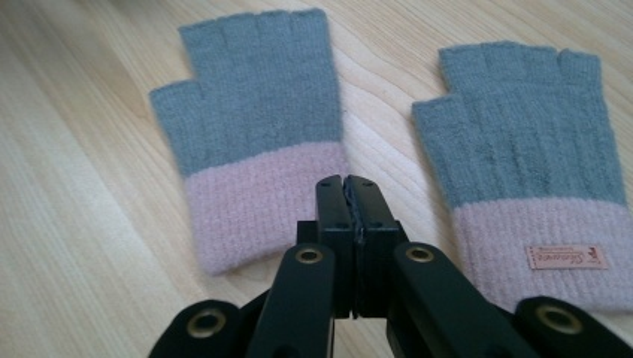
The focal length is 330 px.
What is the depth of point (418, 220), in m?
0.166
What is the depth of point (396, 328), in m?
0.071
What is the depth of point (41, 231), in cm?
16.6
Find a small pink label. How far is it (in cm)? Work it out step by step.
Pixel: (572, 257)
Edges: (529, 258), (604, 256)
Size in the image = √((604 − 529)² + (258 − 256)²) = 75 px
True size ≈ 3.5 cm
Depth = focal length × true size ÷ size in the image = 330 × 3.5 ÷ 75 = 15.4 cm
